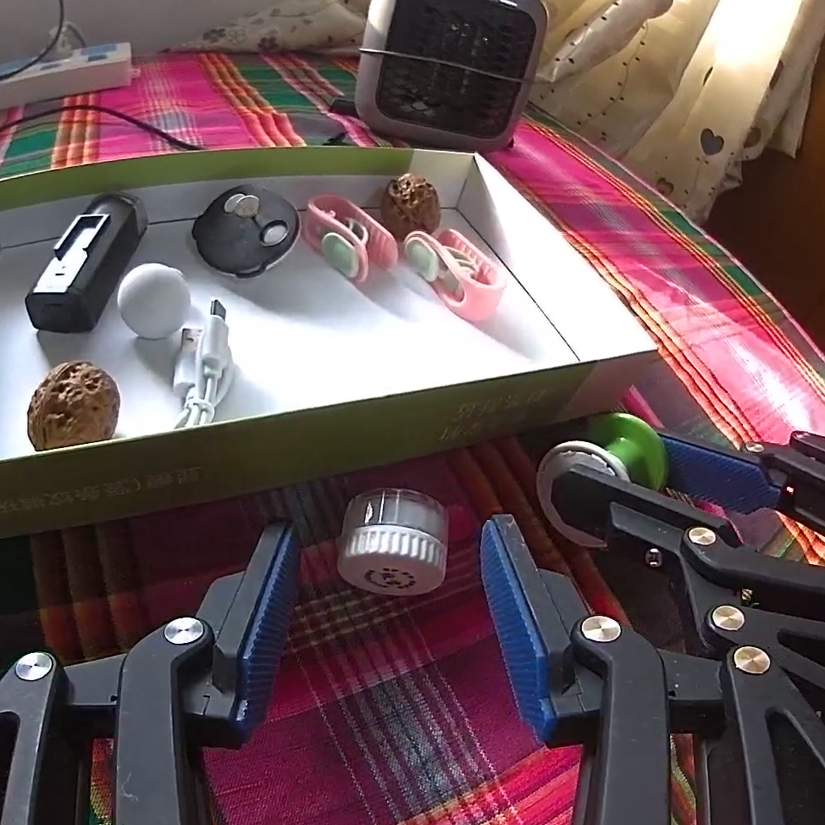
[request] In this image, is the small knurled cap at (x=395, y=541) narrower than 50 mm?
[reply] yes
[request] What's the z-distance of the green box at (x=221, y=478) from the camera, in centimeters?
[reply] 12.8
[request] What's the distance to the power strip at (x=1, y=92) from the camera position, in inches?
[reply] 10.8
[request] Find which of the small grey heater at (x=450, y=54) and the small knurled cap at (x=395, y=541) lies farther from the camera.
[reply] small grey heater
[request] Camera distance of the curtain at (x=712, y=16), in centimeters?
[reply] 50.8
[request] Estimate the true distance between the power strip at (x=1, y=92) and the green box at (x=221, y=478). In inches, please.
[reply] 15.8
